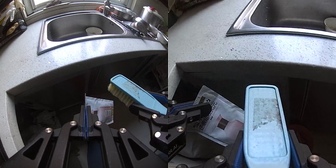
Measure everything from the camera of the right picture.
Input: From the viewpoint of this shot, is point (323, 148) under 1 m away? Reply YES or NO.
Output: YES
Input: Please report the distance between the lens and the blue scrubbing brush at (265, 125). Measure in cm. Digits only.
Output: 10.1
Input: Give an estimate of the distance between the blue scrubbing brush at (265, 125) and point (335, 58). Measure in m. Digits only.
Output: 0.196
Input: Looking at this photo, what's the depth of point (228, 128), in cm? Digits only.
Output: 16.2
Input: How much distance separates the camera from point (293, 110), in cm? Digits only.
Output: 49.5
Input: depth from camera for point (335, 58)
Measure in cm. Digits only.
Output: 20.5
